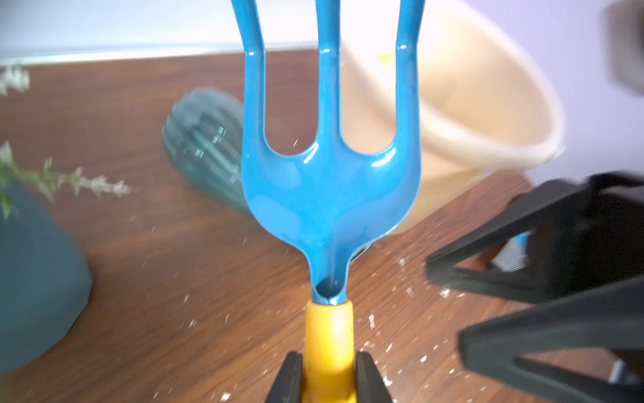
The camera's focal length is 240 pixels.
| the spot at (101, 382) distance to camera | 18 cm |
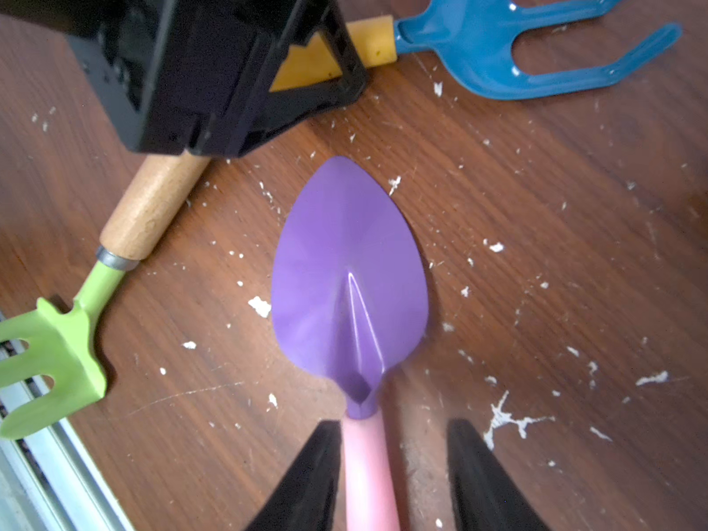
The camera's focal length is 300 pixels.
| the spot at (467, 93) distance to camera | 15 cm |
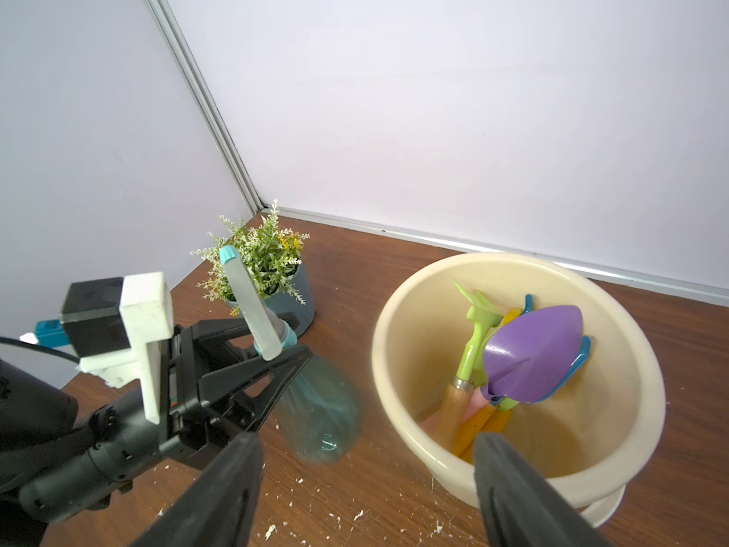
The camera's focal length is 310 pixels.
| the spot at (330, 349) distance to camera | 52 cm |
